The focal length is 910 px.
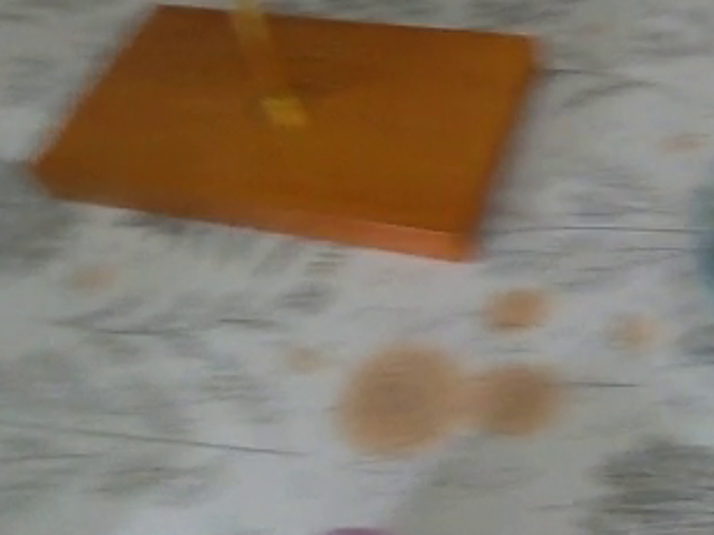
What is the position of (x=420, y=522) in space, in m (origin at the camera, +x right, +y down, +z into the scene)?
(0.021, 0.085, 0.300)

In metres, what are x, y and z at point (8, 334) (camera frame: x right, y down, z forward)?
(-0.141, 0.028, 0.398)

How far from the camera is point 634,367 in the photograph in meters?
0.314

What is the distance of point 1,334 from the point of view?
398mm

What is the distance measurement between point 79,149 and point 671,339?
278mm

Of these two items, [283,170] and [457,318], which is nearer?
[457,318]

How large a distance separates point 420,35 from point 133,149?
141 millimetres

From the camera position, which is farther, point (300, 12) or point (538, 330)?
point (300, 12)

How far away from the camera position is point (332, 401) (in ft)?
1.106

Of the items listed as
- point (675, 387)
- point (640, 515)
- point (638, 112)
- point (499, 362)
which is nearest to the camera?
point (640, 515)

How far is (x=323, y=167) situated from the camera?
1.287ft

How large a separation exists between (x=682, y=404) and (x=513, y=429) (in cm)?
6.0

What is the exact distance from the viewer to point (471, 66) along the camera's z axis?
40.7cm

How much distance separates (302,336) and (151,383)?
0.197ft

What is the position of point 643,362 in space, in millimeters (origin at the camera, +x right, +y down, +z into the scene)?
(103, 34, 314)

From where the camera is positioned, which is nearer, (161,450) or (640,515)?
(640,515)

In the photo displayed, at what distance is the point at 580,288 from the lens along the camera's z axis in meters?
0.340

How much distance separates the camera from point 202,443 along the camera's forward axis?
0.341 metres

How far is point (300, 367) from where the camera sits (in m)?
0.351

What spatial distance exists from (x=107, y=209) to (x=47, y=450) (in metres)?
0.120

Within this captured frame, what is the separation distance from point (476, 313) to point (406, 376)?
0.036 meters

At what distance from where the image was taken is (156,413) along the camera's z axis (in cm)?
35.4

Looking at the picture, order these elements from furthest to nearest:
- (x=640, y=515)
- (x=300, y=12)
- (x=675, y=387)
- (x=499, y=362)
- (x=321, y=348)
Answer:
(x=300, y=12)
(x=321, y=348)
(x=499, y=362)
(x=675, y=387)
(x=640, y=515)
